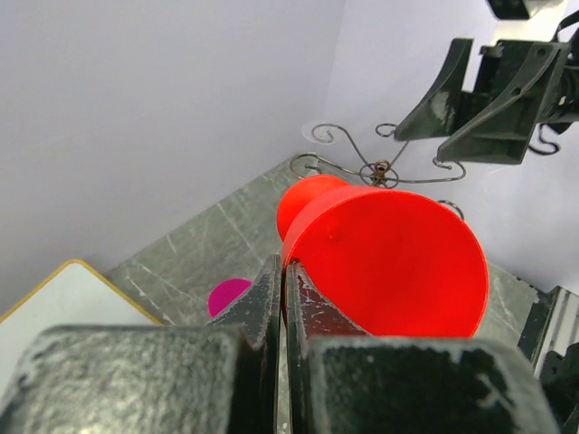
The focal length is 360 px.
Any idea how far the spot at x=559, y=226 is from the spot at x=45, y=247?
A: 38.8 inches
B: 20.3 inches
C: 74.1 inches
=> A
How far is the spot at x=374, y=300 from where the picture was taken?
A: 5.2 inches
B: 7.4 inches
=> B
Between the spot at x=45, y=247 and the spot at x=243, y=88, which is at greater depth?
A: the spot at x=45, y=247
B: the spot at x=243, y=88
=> B
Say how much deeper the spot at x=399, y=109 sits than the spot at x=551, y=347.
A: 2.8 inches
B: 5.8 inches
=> B
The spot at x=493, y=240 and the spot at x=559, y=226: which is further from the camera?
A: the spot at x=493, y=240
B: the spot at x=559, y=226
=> A
